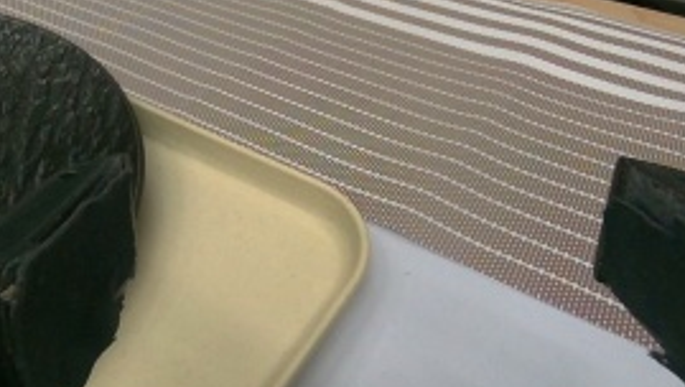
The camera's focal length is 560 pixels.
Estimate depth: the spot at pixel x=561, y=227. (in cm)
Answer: approximately 21.8 cm
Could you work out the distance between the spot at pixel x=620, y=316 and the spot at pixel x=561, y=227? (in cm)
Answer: approximately 4.0 cm
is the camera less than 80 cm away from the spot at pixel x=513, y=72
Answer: yes
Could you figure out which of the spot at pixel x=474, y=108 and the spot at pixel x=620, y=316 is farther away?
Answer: the spot at pixel x=474, y=108
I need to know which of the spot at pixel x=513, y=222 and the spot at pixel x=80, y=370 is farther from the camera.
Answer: the spot at pixel x=513, y=222
